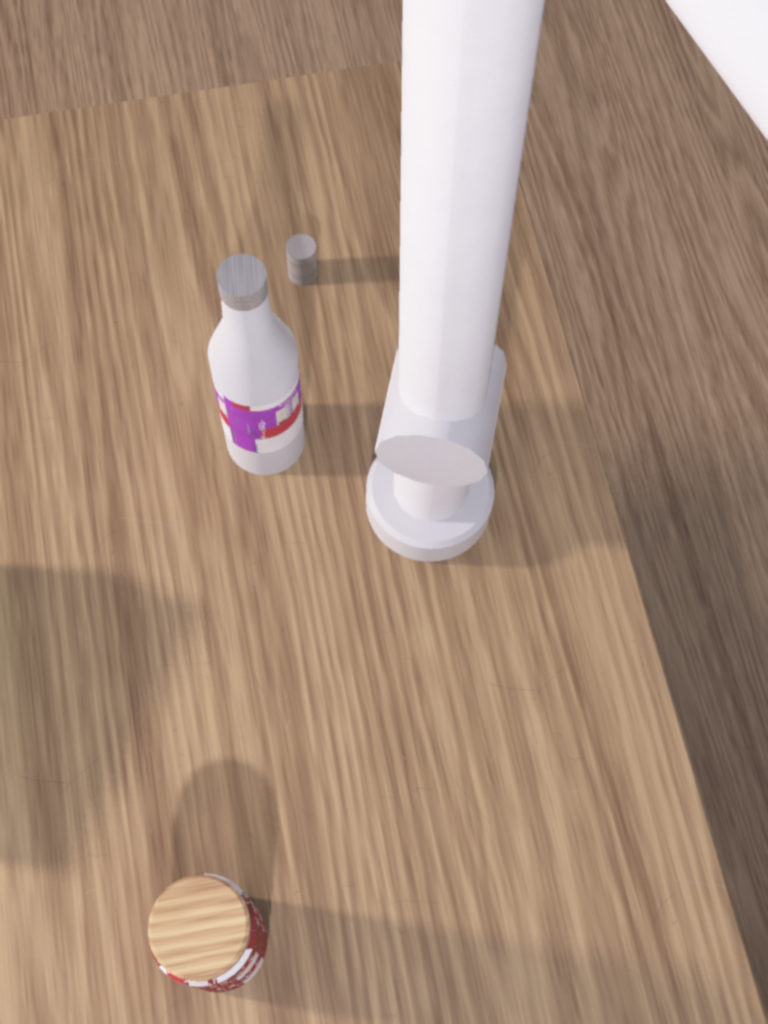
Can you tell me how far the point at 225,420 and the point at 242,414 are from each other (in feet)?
0.12

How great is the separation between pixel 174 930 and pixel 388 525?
0.33 metres

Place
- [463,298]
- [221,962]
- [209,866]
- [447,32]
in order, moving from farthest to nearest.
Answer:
[209,866] → [221,962] → [463,298] → [447,32]

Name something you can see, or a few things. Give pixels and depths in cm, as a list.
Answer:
- bottle [255, 372]: 84.1 cm

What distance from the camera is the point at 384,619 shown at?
0.94 meters

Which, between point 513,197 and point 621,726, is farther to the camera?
point 621,726

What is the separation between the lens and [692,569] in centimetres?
192.5

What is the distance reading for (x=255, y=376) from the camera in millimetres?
843

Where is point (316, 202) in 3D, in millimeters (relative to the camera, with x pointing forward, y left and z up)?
(1075, 56, 259)

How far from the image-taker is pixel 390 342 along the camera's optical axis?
102.6 cm

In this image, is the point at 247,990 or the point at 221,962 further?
the point at 247,990

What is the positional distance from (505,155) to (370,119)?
0.59 meters

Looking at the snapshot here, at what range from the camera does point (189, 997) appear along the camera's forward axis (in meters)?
0.84

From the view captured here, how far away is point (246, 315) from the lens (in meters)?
0.79

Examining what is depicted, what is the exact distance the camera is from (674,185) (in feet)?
7.18

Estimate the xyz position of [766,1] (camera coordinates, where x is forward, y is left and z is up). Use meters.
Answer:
(0.400, -0.119, 0.159)

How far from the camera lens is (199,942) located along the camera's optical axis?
0.73 metres

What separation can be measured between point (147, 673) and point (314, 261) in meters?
0.35
